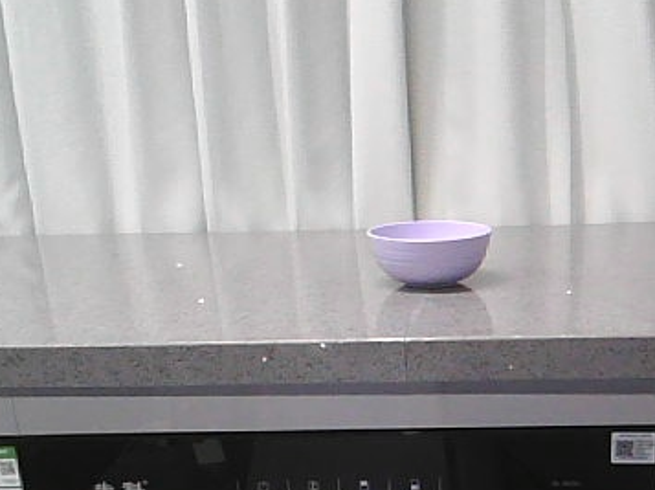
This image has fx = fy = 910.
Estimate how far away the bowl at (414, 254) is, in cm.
94.3
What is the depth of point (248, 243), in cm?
128.9
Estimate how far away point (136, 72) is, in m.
1.344
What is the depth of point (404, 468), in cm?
83.5
